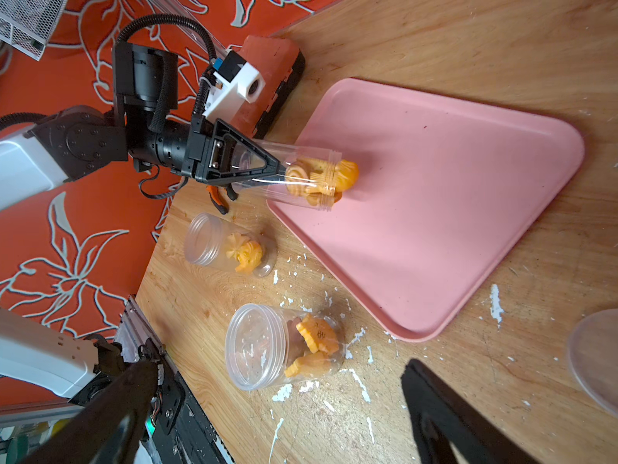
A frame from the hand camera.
How far into the scene is the pink tray at x=437, y=200, counting from the camera? Answer in inches.

11.2 inches

Find the distance between the point at x=576, y=383 and the camera. Answer in inches.

8.0 inches

I'd like the distance from the camera to the cookies at x=324, y=179. Answer in inches.

11.5 inches

Compare the depth of the point at x=461, y=405 and the point at x=156, y=209; which is closer to the camera?

the point at x=461, y=405

I'd like the distance from the camera to the point at x=392, y=109. Answer in inches.

13.7 inches

How far apart, point to point, are the cookies at x=324, y=179 and the point at x=576, y=383? Answer in inches.

9.4 inches

Calculate the distance from the point at x=240, y=372 to the pink tray at x=437, y=200. Answer in inches.

9.7 inches

I need to know: is the point at x=240, y=372 nearer the camera than the point at x=337, y=92 is? (yes/no)

yes

